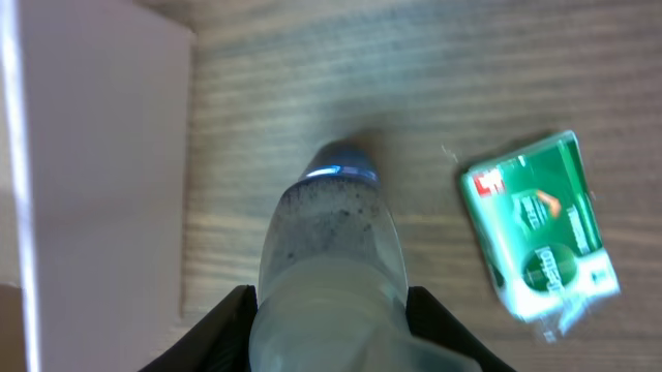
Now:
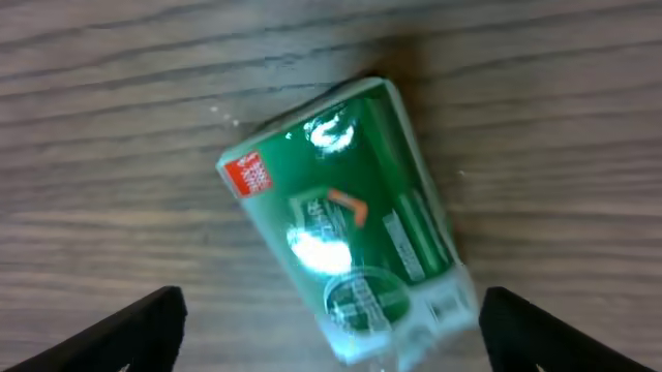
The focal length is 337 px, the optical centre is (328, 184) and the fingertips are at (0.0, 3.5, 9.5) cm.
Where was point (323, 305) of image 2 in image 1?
[519, 271]
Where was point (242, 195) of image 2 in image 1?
[480, 195]
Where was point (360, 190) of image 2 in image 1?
[555, 192]
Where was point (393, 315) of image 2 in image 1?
[566, 279]
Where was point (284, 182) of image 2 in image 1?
[511, 186]
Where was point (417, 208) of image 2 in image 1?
[587, 204]
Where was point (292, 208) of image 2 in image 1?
[513, 202]
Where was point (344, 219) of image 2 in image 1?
[545, 210]
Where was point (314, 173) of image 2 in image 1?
[530, 181]
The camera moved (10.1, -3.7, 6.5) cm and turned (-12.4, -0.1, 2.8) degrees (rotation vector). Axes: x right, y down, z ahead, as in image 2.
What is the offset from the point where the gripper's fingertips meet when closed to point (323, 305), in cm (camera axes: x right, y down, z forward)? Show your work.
In image 1: (519, 271)
Lens distortion: small
Corrected for the turn = (519, 271) rotated by (12.4, 0.1, -2.8) degrees = (517, 187)
Shift in x = 517 - 323 = 194 px
Pixels from centre = 517 - 328 = 189 px
Depth = (focal length × move right - pixels from centre × move ahead) / shift = (337 × 10.1 - 189 × 6.5) / 194 = (3403.7 - 1228.5) / 194 = 2175.2 / 194 = 11.2 cm
Right of the camera = (x - centre x) × depth / focal length = (323 - 328) × 11.2 / 337 = -0.2 cm
Down from the camera = (y - centre y) × depth / focal length = (305 - 184) × 11.2 / 337 = 4.0 cm
Offset = (right, down, depth) - fingertips = (-0.2, 4.0, 11.2) - (0.0, 3.5, 9.5) = (-0.2, 0.5, 1.7) cm
Between the fingers? maybe
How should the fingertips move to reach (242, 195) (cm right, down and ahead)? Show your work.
In image 1: (480, 195)
Lens distortion: small
Corrected for the turn = (480, 195) rotated by (12.4, 0.1, -2.8) degrees = (482, 114)
Shift in x = 482 - 242 = 240 px
Pixels from centre = 482 - 328 = 154 px
Depth = (focal length × move right - pixels from centre × move ahead) / shift = (337 × 10.1 - 154 × 6.5) / 240 = (3403.7 - 1001) / 240 = 2402.7 / 240 = 10.0 cm
Right of the camera = (x - centre x) × depth / focal length = (242 - 328) × 10.0 / 337 = -2.6 cm
Down from the camera = (y - centre y) × depth / focal length = (195 - 184) × 10.0 / 337 = 0.3 cm
Offset = (right, down, depth) - fingertips = (-2.6, 0.3, 10.0) - (0.0, 3.5, 9.5) = (-2.6, -3.2, 0.5) cm
Between the fingers? no
